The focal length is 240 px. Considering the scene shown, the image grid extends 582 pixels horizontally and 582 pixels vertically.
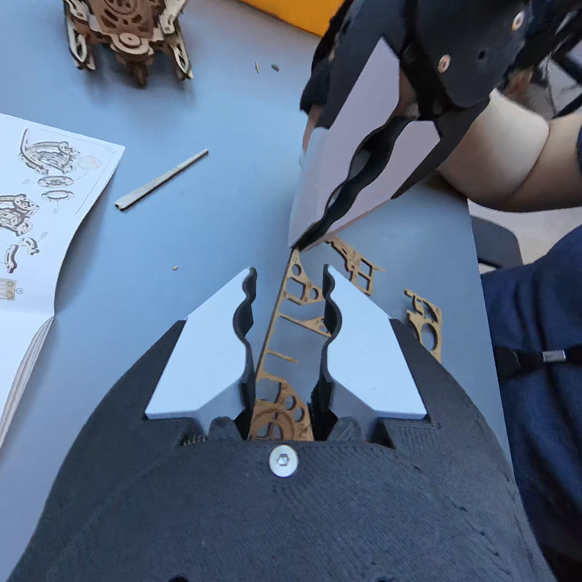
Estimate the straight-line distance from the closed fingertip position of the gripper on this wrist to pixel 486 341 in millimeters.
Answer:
238

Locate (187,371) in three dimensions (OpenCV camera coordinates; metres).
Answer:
(-0.031, 0.024, 0.074)

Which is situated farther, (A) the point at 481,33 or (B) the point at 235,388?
(A) the point at 481,33

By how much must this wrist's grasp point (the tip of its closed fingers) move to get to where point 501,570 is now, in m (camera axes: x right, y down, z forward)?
(0.033, 0.057, -0.115)

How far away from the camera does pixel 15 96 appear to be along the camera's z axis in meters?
0.20

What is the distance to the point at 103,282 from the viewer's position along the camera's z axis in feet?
0.57

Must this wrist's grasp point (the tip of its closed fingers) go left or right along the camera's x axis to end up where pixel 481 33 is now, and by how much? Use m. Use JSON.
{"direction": "right", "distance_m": 0.090}

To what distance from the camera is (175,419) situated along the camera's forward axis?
62 millimetres

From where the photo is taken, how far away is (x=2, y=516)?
0.423 ft

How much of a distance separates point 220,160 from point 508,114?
0.970ft

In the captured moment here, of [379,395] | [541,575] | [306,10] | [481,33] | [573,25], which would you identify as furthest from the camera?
[573,25]

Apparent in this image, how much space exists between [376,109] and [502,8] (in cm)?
6.9

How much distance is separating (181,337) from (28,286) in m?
0.14

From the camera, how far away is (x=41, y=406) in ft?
0.48

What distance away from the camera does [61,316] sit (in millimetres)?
162

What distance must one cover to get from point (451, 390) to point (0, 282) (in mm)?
240

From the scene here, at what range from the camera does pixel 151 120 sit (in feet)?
0.74

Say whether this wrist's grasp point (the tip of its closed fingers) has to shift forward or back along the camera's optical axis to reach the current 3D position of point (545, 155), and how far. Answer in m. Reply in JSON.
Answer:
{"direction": "forward", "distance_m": 0.118}

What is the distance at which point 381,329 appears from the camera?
8.9 cm

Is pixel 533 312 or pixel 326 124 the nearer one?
pixel 326 124

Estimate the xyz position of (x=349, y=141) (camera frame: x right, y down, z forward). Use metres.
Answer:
(0.030, -0.076, 0.124)

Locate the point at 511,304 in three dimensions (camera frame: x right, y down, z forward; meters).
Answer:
(0.244, 0.015, 0.271)

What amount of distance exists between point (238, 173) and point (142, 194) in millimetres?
86

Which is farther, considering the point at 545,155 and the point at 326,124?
the point at 545,155

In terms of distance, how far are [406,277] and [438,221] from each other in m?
0.10

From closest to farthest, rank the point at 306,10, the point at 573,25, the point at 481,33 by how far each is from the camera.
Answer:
the point at 481,33 → the point at 306,10 → the point at 573,25

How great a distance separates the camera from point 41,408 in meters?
0.15
